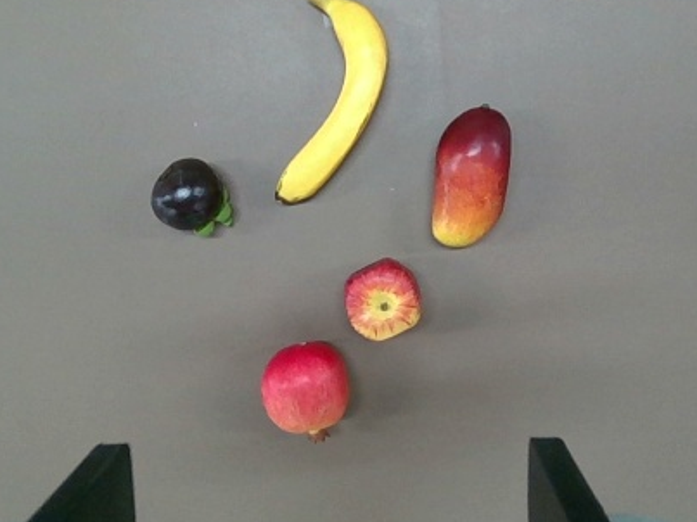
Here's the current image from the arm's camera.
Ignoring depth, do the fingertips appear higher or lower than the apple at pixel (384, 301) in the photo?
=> lower
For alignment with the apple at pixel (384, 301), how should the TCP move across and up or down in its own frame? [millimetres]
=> 16mm to the right, 55mm down
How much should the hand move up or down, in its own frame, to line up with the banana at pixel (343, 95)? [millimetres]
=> 117mm up
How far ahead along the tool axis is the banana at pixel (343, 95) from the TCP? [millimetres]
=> 419mm
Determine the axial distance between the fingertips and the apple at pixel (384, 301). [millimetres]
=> 392mm
